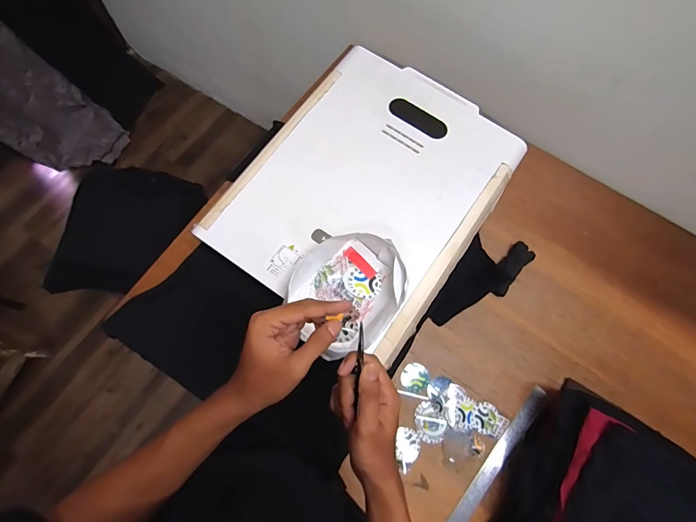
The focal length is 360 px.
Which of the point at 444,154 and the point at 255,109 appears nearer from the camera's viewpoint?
the point at 444,154

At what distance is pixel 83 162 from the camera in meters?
1.655

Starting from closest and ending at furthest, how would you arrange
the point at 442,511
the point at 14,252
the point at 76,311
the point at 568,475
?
the point at 568,475, the point at 442,511, the point at 76,311, the point at 14,252

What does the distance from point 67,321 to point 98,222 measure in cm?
63.9

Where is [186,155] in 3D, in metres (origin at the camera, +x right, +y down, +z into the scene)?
(-0.796, -0.521, 1.777)

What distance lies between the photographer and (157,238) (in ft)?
3.587

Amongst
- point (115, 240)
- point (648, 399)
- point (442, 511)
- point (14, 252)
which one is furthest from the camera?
point (14, 252)

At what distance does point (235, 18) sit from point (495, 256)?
1.620 m

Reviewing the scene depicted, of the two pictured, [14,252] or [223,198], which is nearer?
[223,198]

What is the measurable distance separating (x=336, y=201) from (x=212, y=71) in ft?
5.072

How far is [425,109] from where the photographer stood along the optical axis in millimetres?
695

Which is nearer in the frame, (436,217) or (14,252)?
(436,217)

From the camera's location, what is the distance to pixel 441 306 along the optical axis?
73.5cm

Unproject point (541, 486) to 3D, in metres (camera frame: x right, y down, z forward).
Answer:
(0.310, 0.362, 0.578)

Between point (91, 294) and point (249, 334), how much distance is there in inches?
55.22

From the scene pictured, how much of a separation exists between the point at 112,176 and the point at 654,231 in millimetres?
1415

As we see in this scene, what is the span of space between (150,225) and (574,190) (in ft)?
3.775

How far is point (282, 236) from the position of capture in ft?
2.021

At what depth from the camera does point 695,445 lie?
0.704 m

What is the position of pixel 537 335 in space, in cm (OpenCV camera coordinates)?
(39.3, 15.4, 74.5)

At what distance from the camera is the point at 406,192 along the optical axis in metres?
0.650

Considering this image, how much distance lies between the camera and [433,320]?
0.739 meters

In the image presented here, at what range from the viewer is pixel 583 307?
77.0 cm
